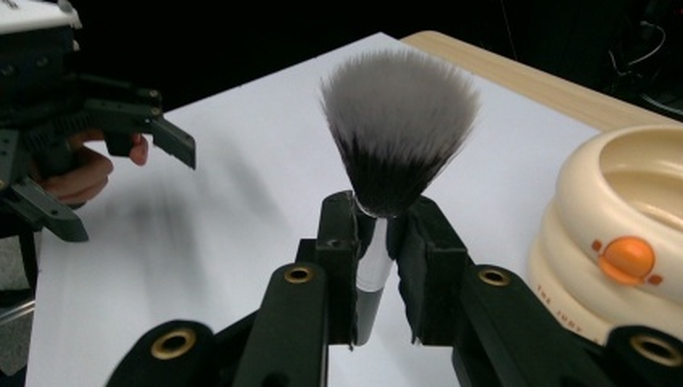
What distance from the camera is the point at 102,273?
297mm

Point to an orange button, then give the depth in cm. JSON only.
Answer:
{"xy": [629, 258], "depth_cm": 14.2}

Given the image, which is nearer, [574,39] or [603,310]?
[603,310]

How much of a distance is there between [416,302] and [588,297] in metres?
0.143

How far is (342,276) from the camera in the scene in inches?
2.85

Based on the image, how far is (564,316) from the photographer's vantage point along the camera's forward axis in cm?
19.4

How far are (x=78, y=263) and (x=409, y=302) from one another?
13.30 inches

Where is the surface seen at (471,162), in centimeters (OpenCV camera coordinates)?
(12.1, -2.9, 32.6)

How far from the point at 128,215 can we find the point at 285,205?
6.38 inches

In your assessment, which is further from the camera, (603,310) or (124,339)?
(124,339)

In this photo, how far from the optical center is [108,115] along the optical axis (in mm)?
246

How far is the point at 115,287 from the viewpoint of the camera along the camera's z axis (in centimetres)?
28.4

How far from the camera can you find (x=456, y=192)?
30.2 centimetres

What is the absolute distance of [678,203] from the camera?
0.651 feet

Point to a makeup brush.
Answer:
(395, 129)

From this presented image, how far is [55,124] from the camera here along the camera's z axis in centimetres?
23.2

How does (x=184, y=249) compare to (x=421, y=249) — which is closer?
(x=421, y=249)

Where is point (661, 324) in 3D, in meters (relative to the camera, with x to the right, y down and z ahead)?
(0.139, 0.057, 0.152)

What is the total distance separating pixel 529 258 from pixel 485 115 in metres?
0.195
